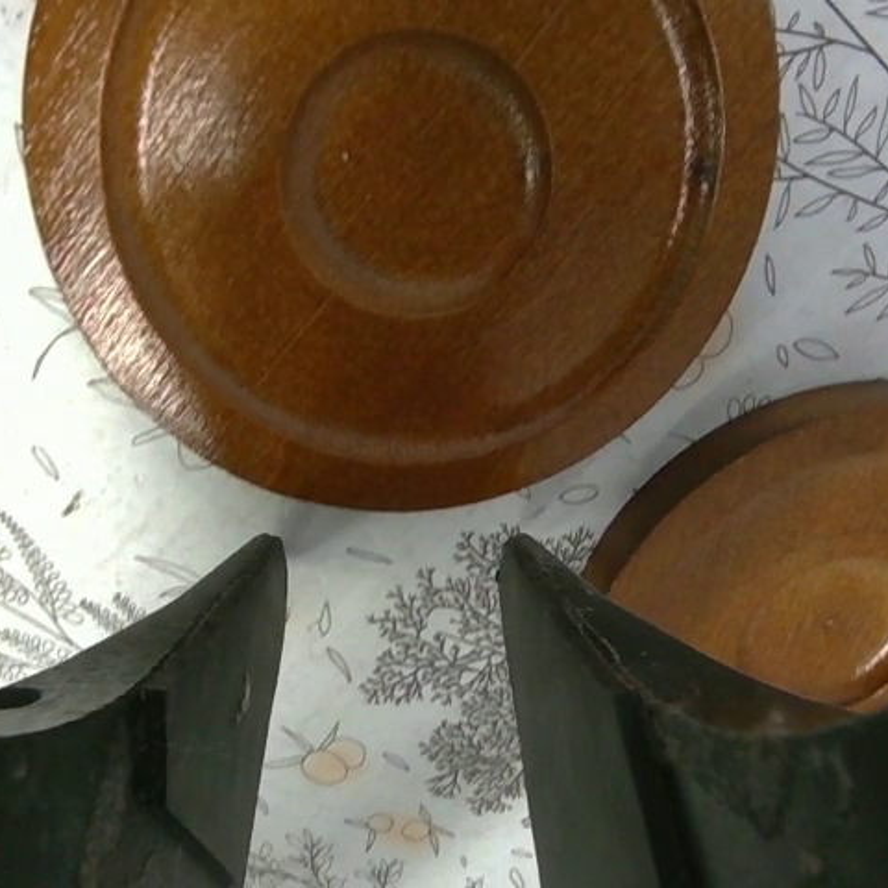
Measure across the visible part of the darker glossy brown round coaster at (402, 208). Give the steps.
True span ≈ 11.1 cm
Edge pixels: (49, 254), (748, 254)
Span in pixels = 748 - 49 = 699 px
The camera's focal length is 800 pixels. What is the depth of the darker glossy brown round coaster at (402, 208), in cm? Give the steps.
Depth = focal length · true span / span in pixels = 800 · 11.1 / 699 = 12.7 cm
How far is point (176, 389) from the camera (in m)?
0.132
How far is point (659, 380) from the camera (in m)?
0.137
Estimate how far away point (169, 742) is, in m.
0.076
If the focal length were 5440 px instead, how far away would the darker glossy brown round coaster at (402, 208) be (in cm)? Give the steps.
Depth = focal length · true span / span in pixels = 5440 · 11.1 / 699 = 86.4 cm
